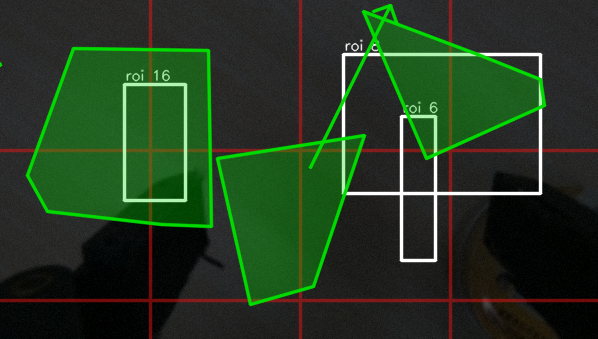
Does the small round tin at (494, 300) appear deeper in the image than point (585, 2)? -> No.
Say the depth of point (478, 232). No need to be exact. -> Around 13 cm.
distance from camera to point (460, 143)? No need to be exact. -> Around 15 cm.
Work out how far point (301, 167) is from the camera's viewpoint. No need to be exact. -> The camera is 16 cm from point (301, 167).
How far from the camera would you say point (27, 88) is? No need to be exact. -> Close to 17 cm.
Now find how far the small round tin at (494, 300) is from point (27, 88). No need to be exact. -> approx 22 cm
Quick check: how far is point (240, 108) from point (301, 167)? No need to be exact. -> My estimate is 4 cm.
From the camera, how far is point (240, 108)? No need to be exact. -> Around 16 cm.
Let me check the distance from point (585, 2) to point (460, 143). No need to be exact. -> The distance is about 8 cm.
